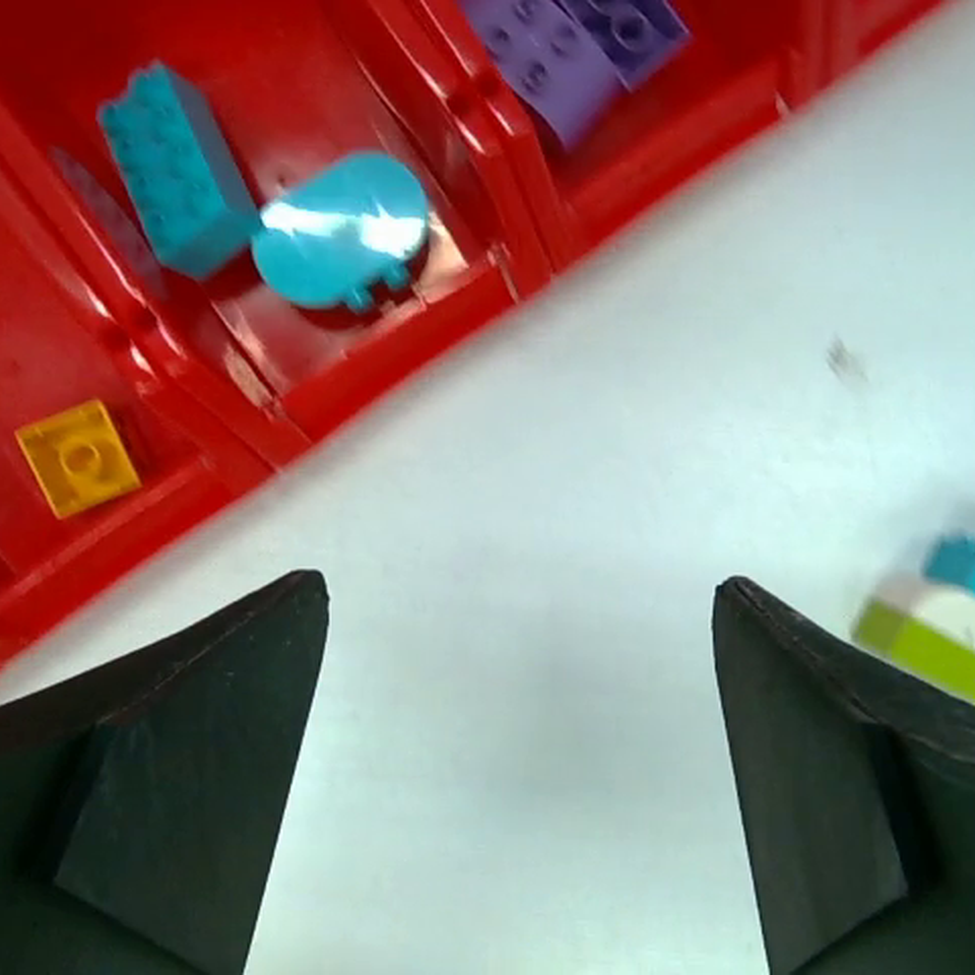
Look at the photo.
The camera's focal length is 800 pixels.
(1) To make the purple brick located at (642,35)'s bounding box enclose the yellow brick located at (78,458) as well, do you extend it on the right or left side?
A: left B: right
Solution: A
(2) Seen from the wrist camera, if the gripper carried a box over to the yellow brick located at (78,458), which way would the gripper move, right or left?
A: right B: left
Solution: B
(3) Turn the picture a quarter turn clockwise: would the purple brick located at (642,35) be above or below the teal lego located at (196,208)?
A: below B: above
Solution: A
(4) If you convert top-origin pixel y to y-up coordinates using y' = height - y, which has the smaller y', the yellow brick located at (78,458) or the teal lego located at (196,208)?
A: the yellow brick B: the teal lego
Solution: A
(5) If the photo were read like a map with north at the top, which of the purple brick located at (642,35) or the teal lego located at (196,208) would be further south?
A: the purple brick B: the teal lego
Solution: B
